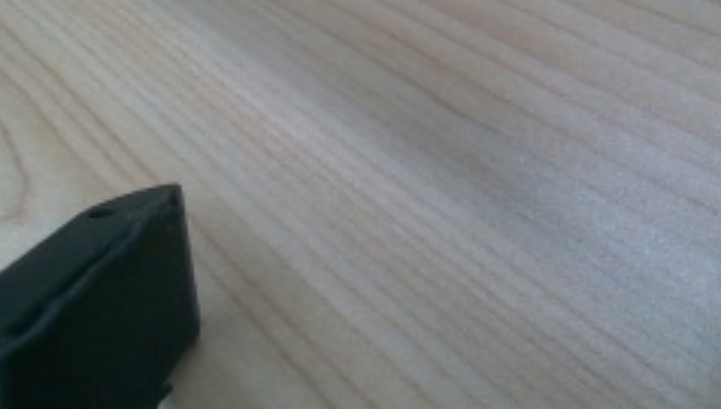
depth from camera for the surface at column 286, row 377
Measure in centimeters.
10.3

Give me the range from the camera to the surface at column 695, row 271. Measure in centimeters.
10.0

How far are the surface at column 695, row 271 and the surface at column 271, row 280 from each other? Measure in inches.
2.7

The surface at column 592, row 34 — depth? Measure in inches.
4.7

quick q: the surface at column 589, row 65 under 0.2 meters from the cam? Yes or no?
yes

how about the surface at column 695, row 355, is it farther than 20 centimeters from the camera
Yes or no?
no

